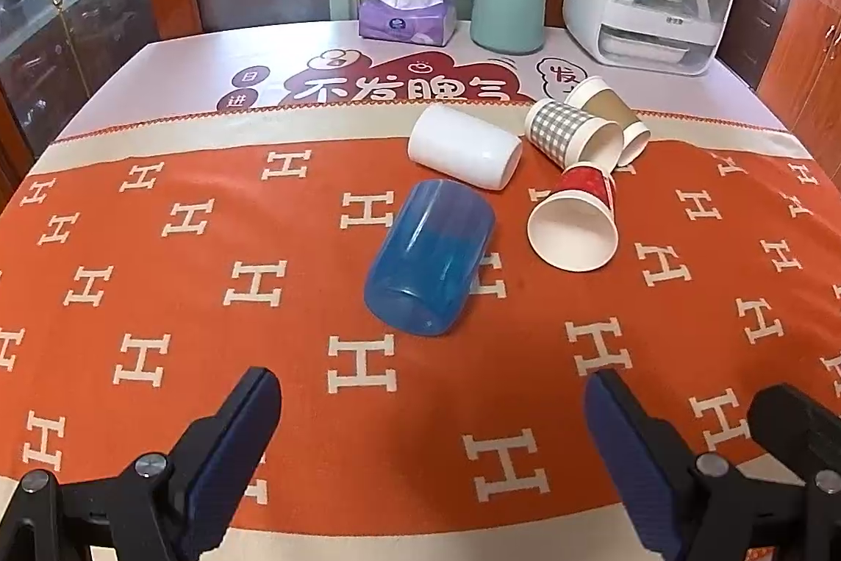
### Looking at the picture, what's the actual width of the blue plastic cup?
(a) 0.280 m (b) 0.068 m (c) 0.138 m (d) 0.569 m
(b)

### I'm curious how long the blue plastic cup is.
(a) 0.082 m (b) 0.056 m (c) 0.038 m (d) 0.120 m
(d)

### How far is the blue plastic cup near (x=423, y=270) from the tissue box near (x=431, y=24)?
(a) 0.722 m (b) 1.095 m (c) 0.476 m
(c)

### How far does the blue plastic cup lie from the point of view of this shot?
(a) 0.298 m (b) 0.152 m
(a)

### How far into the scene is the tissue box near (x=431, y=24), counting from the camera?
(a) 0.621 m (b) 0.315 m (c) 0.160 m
(a)

